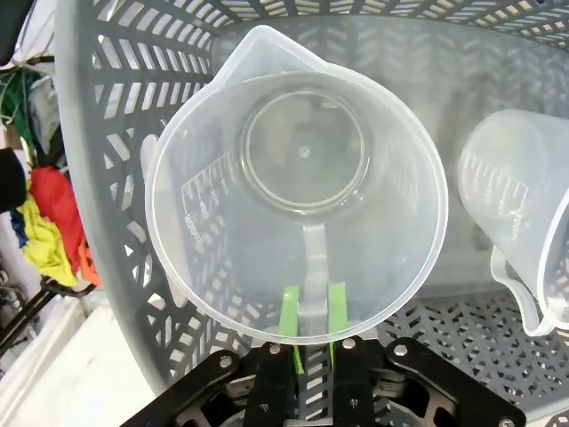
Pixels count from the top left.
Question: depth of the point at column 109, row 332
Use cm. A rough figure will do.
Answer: About 131 cm from the camera.

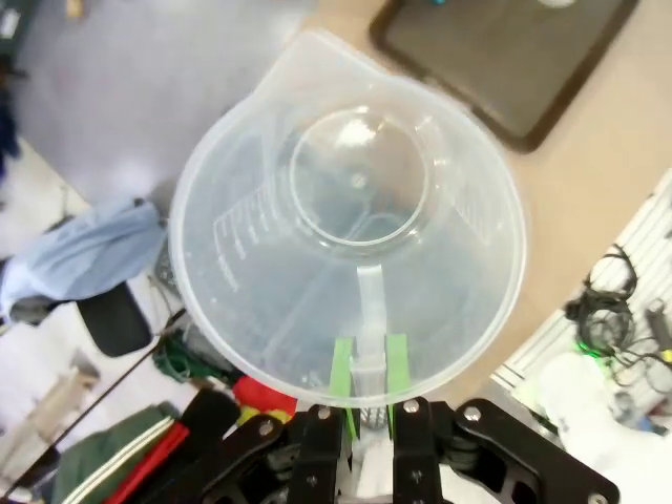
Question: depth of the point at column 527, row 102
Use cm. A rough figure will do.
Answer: About 47 cm from the camera.

